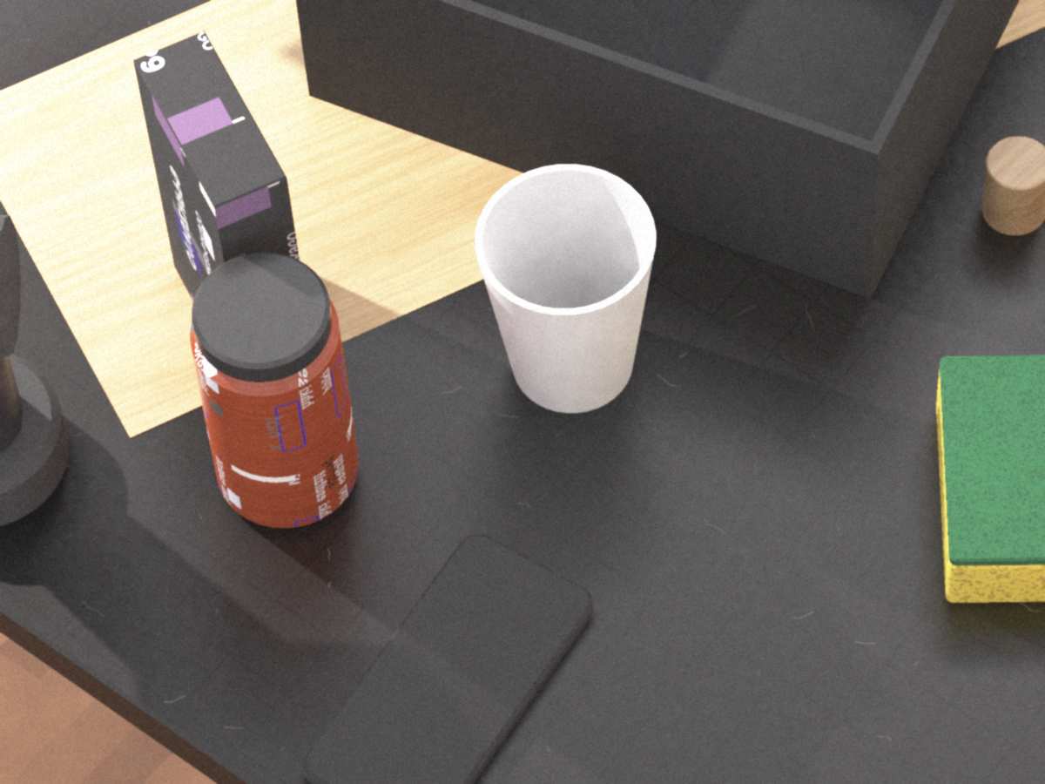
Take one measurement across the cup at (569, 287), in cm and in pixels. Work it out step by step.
Physical span ≈ 7.6 cm
Edge pixels: (494, 311), (652, 262)
Span in pixels = √((652 − 494)² + (311 − 262)²) = 165 px
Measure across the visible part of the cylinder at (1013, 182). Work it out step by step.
Physical span ≈ 4.8 cm
Edge pixels: (1013, 137), (1013, 234)
Span in pixels = 234 − 137 = 97 px
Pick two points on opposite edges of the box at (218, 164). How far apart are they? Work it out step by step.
Physical span ≈ 10.3 cm
Edge pixels: (192, 34), (237, 256)
Span in pixels = √((237 − 192)² + (256 − 34)²) = 227 px
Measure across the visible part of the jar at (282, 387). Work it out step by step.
Physical span ≈ 6.6 cm
Edge pixels: (202, 404), (346, 375)
Span in pixels = √((346 − 202)² + (404 − 375)²) = 147 px
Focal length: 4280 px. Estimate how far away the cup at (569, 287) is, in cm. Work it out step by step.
Depth = focal length × physical span / span in pixels = 4280 × 7.6 / 165 = 197.1 cm
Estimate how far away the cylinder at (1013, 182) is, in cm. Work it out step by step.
Depth = focal length × physical span / span in pixels = 4280 × 4.8 / 97 = 211.8 cm
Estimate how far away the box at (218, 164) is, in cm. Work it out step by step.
Depth = focal length × physical span / span in pixels = 4280 × 10.3 / 227 = 194.2 cm
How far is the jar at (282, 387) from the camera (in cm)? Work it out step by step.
Depth = focal length × physical span / span in pixels = 4280 × 6.6 / 147 = 192.2 cm
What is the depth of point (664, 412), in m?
2.015
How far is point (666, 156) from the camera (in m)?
2.020
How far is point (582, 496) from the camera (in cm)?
199.2
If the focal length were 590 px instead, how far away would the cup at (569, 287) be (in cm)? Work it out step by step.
Depth = focal length × physical span / span in pixels = 590 × 7.6 / 165 = 27.2 cm
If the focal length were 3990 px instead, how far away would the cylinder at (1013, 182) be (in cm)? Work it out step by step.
Depth = focal length × physical span / span in pixels = 3990 × 4.8 / 97 = 197.4 cm
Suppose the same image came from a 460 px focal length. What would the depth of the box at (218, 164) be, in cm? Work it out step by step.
Depth = focal length × physical span / span in pixels = 460 × 10.3 / 227 = 20.9 cm
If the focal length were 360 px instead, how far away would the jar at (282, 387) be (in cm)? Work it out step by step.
Depth = focal length × physical span / span in pixels = 360 × 6.6 / 147 = 16.2 cm
